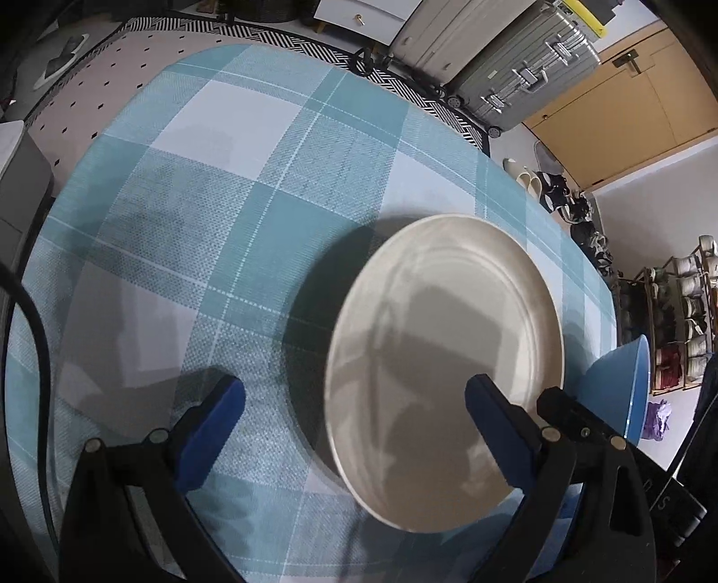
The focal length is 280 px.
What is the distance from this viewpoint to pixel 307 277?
5.27 inches

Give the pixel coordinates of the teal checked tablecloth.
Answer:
(234, 215)

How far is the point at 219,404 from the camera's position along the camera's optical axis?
0.276 ft

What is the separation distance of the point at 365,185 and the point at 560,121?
1906 mm

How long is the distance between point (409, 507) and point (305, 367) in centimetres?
10.0

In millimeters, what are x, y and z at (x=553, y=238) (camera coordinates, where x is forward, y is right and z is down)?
(247, 221, -66)

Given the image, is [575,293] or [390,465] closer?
[390,465]

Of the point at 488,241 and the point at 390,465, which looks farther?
the point at 488,241

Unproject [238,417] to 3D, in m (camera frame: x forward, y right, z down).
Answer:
(0.099, -0.049, 0.050)

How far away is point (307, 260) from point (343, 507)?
0.446ft

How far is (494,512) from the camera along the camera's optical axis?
0.517 ft

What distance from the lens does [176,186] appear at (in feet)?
0.369

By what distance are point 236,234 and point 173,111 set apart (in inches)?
4.06

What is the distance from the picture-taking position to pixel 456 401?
0.511 feet

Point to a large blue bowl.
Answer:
[628,385]

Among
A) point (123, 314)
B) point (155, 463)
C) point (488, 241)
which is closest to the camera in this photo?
point (155, 463)

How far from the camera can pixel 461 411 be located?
0.512 ft

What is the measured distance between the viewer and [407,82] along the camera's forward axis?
867 mm

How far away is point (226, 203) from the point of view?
4.83 inches

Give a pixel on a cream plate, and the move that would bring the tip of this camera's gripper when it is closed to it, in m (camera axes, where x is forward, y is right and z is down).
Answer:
(444, 358), offset (0.026, 0.052, 0.003)
